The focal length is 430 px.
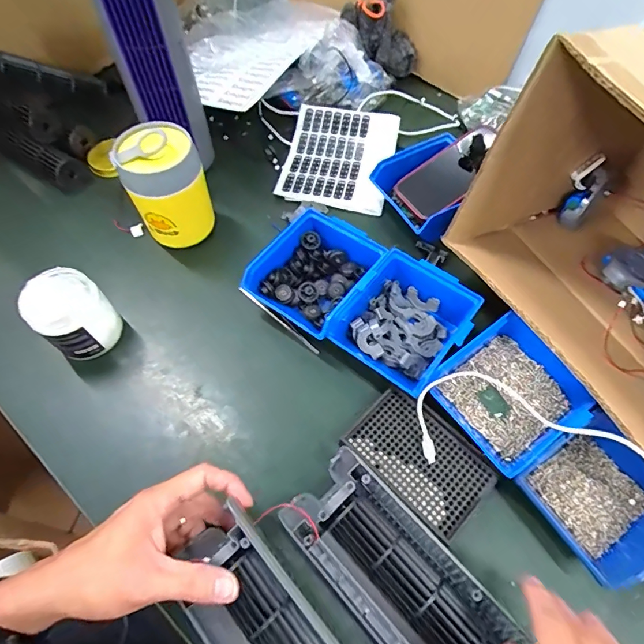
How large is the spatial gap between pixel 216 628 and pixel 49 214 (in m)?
0.587

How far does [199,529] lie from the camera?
0.386 meters

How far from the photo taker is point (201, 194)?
519 millimetres

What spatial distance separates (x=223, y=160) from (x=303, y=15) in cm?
26.6

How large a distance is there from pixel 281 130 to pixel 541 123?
414mm

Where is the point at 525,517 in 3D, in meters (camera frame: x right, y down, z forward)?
(0.194, 0.186, 0.408)

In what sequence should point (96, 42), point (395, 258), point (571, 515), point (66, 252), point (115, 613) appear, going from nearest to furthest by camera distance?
point (115, 613) < point (571, 515) < point (395, 258) < point (66, 252) < point (96, 42)

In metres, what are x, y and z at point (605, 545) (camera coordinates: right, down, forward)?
(0.259, 0.203, 0.391)

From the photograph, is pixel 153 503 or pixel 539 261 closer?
pixel 153 503

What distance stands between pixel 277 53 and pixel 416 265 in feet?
1.427

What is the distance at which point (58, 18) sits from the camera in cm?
70.7

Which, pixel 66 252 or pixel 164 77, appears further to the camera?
pixel 66 252

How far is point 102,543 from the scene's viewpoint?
0.319 m

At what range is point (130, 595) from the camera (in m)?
0.304

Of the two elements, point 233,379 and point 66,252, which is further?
point 66,252

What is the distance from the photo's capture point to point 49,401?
672 mm

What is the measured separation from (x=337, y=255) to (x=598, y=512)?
0.379 metres

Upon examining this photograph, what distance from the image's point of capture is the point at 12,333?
631 millimetres

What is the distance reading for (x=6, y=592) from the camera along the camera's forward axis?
1.007 ft

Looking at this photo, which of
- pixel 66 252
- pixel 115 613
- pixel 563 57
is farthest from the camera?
pixel 66 252

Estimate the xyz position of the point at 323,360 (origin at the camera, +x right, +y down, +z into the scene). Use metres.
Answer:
(0.002, 0.046, 0.501)

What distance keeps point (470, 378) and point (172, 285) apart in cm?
41.0

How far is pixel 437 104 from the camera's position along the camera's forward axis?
2.437 feet
